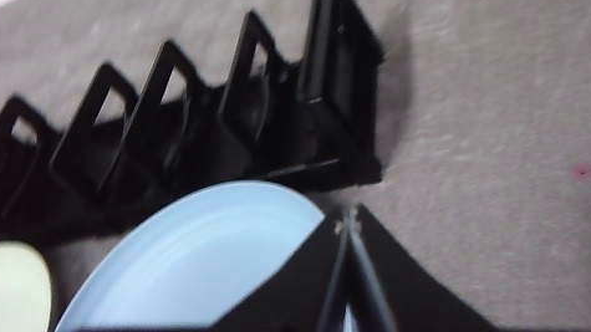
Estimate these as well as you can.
Prompt: In the wrist view, how should the gripper be shifted to sit in line with the blue plate near (190, 261)? Answer in a sentence.
Response: The in-plane displacement between the gripper axis and the blue plate near (190, 261) amounts to 10.1 cm left and 14.5 cm down.

Prompt: Range to the blue plate near (190, 261)? Answer in a sentence.
Response: The blue plate near (190, 261) lies at roughly 35.5 cm from the camera.

